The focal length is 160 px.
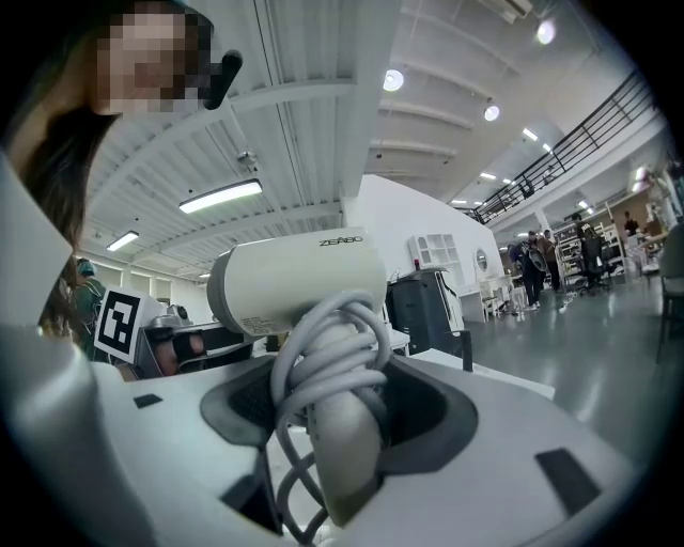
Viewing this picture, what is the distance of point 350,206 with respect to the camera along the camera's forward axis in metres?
2.155

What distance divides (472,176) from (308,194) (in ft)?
21.814

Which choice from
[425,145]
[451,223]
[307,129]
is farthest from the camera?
[425,145]

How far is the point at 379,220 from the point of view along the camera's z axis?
9.816 feet

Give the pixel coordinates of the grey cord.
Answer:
(323, 341)

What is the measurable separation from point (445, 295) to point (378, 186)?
109.29 inches

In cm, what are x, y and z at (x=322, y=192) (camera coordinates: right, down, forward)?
(-26.2, -129.9, 233.4)

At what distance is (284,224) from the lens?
8.956 ft

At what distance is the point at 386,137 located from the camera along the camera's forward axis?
14.521 feet

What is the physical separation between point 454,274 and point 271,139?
3584 mm

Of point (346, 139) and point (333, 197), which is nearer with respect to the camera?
point (346, 139)

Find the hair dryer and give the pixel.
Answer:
[297,281]

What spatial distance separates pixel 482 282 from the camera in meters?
2.612

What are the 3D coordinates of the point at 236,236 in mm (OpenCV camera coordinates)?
(-2211, -866, 3108)

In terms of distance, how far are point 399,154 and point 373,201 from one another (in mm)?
3922

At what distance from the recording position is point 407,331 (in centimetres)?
168.1

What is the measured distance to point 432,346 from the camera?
141.1 centimetres

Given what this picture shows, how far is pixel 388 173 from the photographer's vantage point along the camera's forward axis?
5.729 metres
